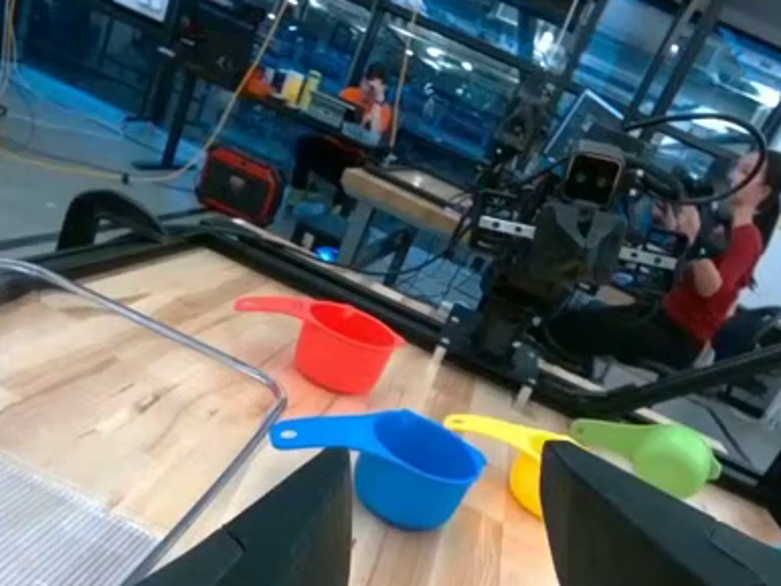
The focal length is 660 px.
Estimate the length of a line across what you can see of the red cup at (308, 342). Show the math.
Actual span ≈ 6.6 cm
Endpoints: (297, 365), (328, 301)
Span in the image = √((328 - 297)² + (365 - 301)²) = 71 px
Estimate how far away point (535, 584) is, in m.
0.424
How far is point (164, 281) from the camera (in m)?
0.633
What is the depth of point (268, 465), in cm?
42.7
